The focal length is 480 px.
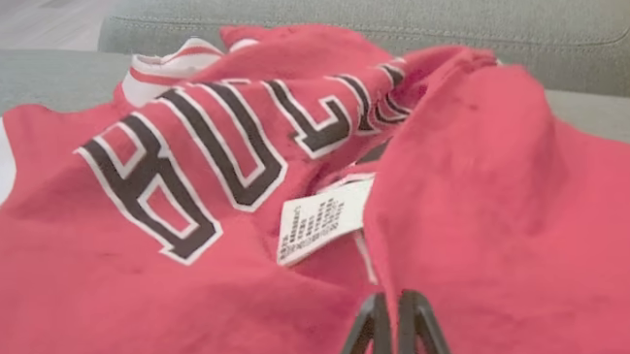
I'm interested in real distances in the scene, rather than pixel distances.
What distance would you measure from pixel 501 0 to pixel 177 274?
0.411m

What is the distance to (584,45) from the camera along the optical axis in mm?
402

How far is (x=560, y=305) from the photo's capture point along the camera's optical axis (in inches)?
4.21

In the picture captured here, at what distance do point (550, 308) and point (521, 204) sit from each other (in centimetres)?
4.1

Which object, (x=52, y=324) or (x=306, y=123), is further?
(x=306, y=123)

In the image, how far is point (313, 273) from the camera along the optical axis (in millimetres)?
127

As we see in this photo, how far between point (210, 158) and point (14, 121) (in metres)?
0.116

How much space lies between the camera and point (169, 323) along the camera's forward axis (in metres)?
0.103

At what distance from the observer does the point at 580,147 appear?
16.4 centimetres

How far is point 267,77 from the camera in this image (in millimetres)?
221

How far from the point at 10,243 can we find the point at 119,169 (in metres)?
0.036

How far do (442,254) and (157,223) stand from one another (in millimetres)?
82

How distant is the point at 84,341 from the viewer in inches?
3.93

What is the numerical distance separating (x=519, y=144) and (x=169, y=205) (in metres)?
0.113

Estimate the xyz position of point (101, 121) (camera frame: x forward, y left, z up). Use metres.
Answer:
(0.230, 0.091, 0.022)

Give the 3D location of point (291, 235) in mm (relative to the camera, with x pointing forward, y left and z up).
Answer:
(137, 7, -17)

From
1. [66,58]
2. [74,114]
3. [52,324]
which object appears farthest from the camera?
[66,58]

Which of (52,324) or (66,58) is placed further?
(66,58)

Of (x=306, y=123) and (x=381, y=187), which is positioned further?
(x=306, y=123)

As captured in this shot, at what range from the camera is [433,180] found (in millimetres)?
143

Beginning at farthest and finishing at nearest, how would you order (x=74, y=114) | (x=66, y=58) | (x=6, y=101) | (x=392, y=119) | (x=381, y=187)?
(x=66, y=58)
(x=6, y=101)
(x=74, y=114)
(x=392, y=119)
(x=381, y=187)

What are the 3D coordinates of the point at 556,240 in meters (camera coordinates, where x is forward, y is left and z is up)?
(0.128, -0.069, -0.017)

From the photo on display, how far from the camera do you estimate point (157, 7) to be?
524 millimetres
